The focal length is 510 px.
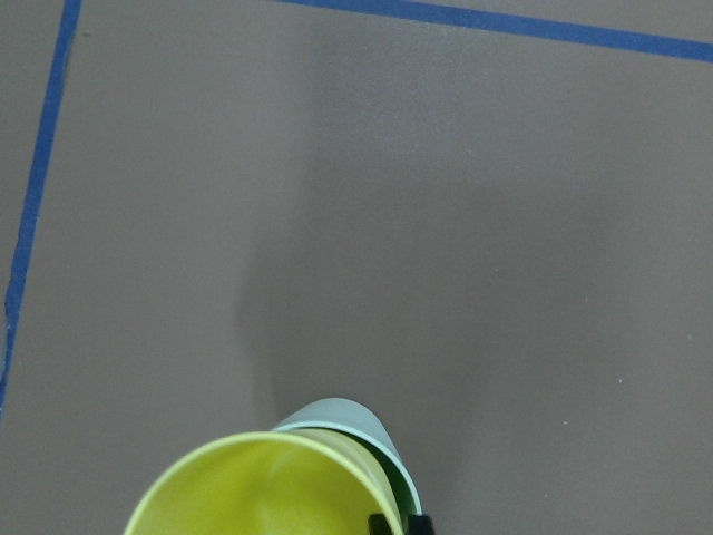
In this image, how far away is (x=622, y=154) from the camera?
0.278 m

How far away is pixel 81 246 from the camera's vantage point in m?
0.287

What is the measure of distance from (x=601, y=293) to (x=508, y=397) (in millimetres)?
75

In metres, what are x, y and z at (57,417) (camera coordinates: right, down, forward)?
(-0.166, 0.084, 0.285)

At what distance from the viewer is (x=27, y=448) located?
0.285 meters

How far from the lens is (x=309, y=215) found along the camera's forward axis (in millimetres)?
283

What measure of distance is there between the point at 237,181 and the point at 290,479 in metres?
0.158

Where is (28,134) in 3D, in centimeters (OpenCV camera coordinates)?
(-18.5, -7.4, 28.9)

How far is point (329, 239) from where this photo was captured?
0.282m

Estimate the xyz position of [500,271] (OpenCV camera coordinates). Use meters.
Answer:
(0.078, 0.003, 0.279)

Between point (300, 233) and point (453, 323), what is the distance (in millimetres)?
97

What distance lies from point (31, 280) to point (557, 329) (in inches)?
11.49

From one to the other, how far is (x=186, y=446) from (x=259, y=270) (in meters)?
0.105

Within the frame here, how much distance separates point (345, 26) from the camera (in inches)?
11.22

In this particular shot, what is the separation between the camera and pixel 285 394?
0.922ft

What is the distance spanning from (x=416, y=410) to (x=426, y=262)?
8.1 centimetres

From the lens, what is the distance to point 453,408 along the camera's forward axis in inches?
10.96

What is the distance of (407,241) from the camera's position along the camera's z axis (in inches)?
11.07
